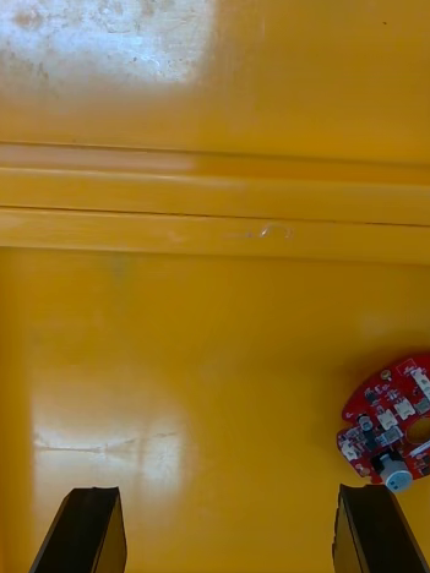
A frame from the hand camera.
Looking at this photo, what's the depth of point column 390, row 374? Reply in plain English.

Seen from the camera, point column 390, row 374 lies at a depth of 25.4 centimeters.

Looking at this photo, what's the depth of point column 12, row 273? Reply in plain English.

Seen from the camera, point column 12, row 273 lies at a depth of 25.4 centimeters.

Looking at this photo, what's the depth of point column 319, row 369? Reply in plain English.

Seen from the camera, point column 319, row 369 lies at a depth of 26.9 centimeters.

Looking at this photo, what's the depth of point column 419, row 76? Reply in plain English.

Seen from the camera, point column 419, row 76 lies at a depth of 22.2 centimeters.

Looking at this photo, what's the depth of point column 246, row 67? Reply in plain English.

Seen from the camera, point column 246, row 67 lies at a depth of 22.2 centimeters.

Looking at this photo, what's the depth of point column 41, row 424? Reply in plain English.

Seen from the camera, point column 41, row 424 lies at a depth of 28.2 centimeters.

